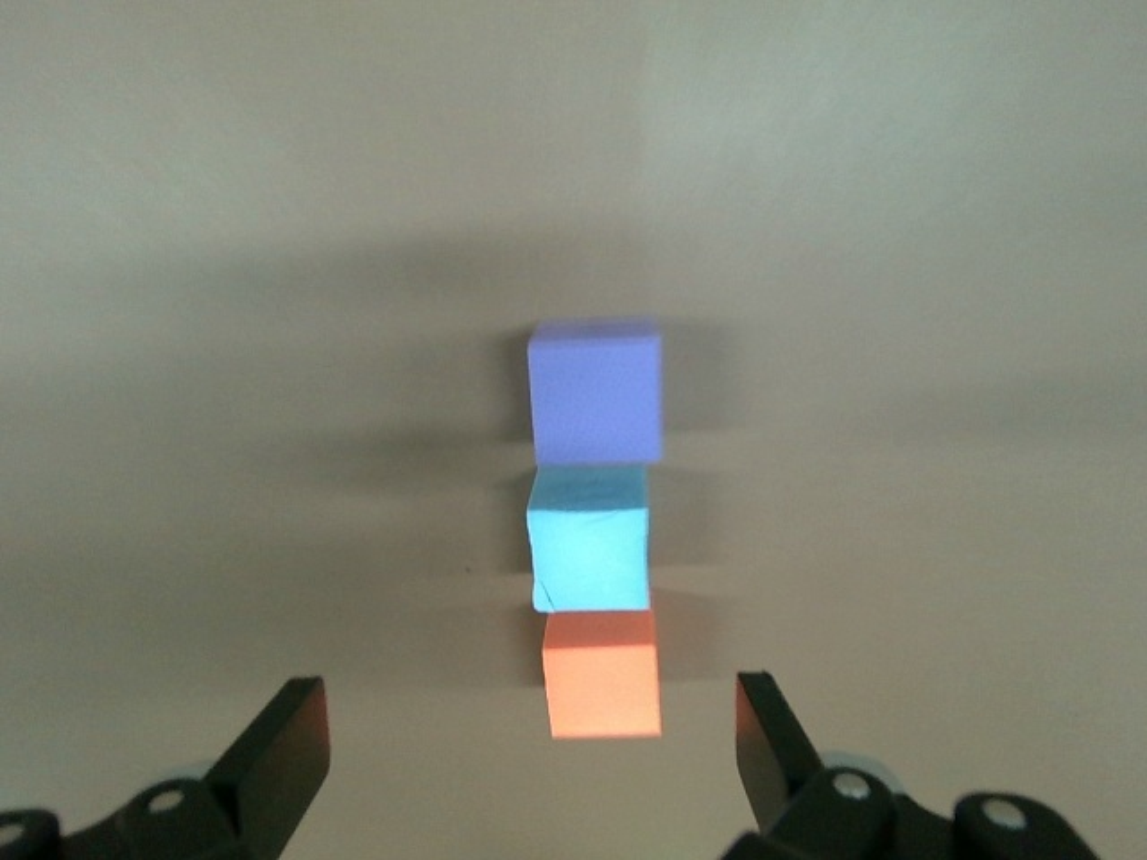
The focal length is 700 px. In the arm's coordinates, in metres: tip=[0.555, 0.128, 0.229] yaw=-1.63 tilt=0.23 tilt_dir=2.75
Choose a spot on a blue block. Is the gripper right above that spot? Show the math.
Blue block: at (590, 534)
Spot straight below the gripper: (579, 437)
Offset right in the picture ~ 0.005 m
Offset up in the picture ~ -0.053 m
Picture right, in the arm's axes = (cos(yaw), sin(yaw)) = (cos(-1.63), sin(-1.63)) = (-0.059, -0.998)
Picture up, in the arm's axes = (-sin(yaw), cos(yaw)) = (0.998, -0.059)
Move = offset right * picture right + offset up * picture up = 0.005 * (-0.059, -0.998) + (-0.053) * (0.998, -0.059) = (-0.053, -0.002) m
Target = tip + move = (0.555, 0.128) + (-0.053, -0.002) = (0.502, 0.126) m
Distance to move = sqrt((-0.053)**2 + (-0.002)**2) = 0.053 m
Lined up (within 0.02 m)? 0.053 >= 0.02, so no
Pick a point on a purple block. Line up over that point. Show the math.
Purple block: at (595, 393)
Spot straight below the gripper: (579, 437)
Offset right in the picture ~ 0.009 m
Offset up in the picture ~ 0.023 m
Picture right, in the arm's axes = (cos(yaw), sin(yaw)) = (cos(-1.63), sin(-1.63)) = (-0.059, -0.998)
Picture up, in the arm's axes = (-sin(yaw), cos(yaw)) = (0.998, -0.059)
Move = offset right * picture right + offset up * picture up = 0.009 * (-0.059, -0.998) + 0.023 * (0.998, -0.059) = (0.022, -0.010) m
Target = tip + move = (0.555, 0.128) + (0.022, -0.010) = (0.577, 0.118) m
Distance to move = sqrt(0.022**2 + (-0.010)**2) = 0.024 m
Lined up to begin with (within 0.02 m)? 0.024 >= 0.02, so no
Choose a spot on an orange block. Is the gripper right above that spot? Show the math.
Orange block: at (604, 672)
Spot straight below the gripper: (579, 437)
Offset right in the picture ~ 0.013 m
Offset up in the picture ~ -0.137 m
Picture right, in the arm's axes = (cos(yaw), sin(yaw)) = (cos(-1.63), sin(-1.63)) = (-0.059, -0.998)
Picture up, in the arm's axes = (-sin(yaw), cos(yaw)) = (0.998, -0.059)
Move = offset right * picture right + offset up * picture up = 0.013 * (-0.059, -0.998) + (-0.137) * (0.998, -0.059) = (-0.137, -0.005) m
Target = tip + move = (0.555, 0.128) + (-0.137, -0.005) = (0.418, 0.123) m
Distance to move = sqrt((-0.137)**2 + (-0.005)**2) = 0.137 m
Lined up (within 0.02 m)? 0.137 >= 0.02, so no
